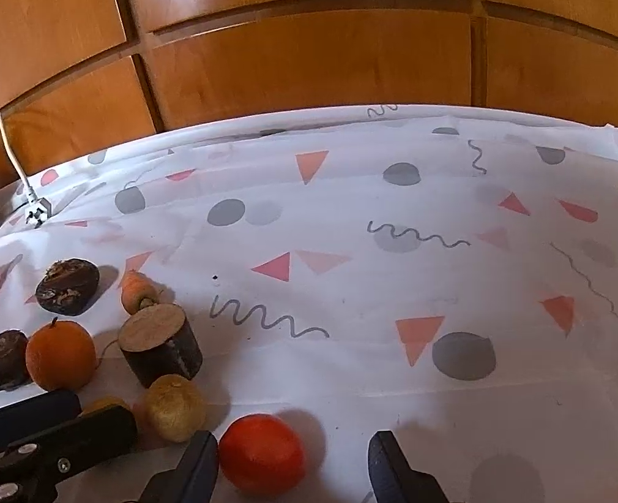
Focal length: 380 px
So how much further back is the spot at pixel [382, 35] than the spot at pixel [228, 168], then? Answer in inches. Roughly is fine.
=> The spot at pixel [382, 35] is farther by 3 inches.
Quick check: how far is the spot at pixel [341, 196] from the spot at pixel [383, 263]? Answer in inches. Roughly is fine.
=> My estimate is 3 inches.
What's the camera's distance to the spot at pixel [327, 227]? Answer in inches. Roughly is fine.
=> It's about 10 inches away.
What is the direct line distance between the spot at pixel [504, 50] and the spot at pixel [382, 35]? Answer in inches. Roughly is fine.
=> That's roughly 6 inches.
